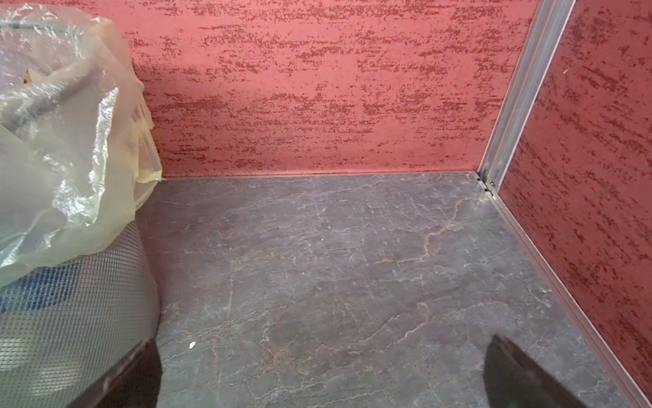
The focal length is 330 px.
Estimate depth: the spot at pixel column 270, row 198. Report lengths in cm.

around 55.6 centimetres

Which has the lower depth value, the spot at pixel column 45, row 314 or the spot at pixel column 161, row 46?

the spot at pixel column 45, row 314

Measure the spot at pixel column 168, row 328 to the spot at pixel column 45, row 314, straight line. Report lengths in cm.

around 16.2 centimetres

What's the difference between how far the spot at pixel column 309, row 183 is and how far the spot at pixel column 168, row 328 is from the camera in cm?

around 19.5 centimetres

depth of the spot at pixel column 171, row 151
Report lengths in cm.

around 57.2 centimetres

